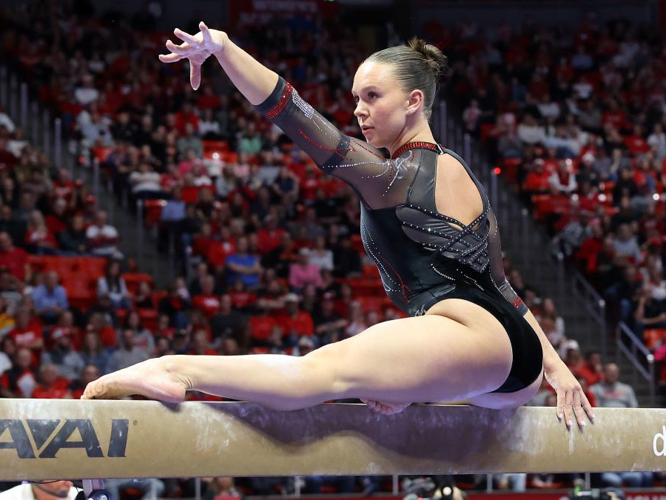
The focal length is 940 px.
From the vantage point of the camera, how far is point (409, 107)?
3198 mm

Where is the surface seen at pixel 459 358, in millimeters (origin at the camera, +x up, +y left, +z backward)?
(-332, -390, -2888)

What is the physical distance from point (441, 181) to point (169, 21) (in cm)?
1588

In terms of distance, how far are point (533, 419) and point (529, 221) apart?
11144 mm

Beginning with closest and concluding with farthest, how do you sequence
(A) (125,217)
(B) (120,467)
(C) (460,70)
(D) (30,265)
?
1. (B) (120,467)
2. (D) (30,265)
3. (A) (125,217)
4. (C) (460,70)

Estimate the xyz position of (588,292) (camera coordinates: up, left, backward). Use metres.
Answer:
(-0.58, -3.50, -12.86)

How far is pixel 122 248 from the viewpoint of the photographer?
1192cm

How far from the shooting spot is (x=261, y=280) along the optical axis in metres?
11.0

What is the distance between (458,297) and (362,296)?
835 centimetres

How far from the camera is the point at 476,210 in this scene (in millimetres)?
3137

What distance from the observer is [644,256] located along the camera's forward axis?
41.0 ft

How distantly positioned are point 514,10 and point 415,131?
17405mm

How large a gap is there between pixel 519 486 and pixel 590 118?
8.59 metres

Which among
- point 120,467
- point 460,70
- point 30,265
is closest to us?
point 120,467

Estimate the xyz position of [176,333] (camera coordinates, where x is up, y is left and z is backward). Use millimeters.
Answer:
(-861, 1611, -9650)

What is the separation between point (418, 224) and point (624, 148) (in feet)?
42.8

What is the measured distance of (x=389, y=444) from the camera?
10.0 ft

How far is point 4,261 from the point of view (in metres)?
9.88

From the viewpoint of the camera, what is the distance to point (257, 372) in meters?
2.74

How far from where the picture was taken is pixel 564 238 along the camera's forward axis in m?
13.0

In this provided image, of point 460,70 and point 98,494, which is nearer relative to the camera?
point 98,494

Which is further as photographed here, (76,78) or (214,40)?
(76,78)

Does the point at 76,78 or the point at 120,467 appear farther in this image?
the point at 76,78
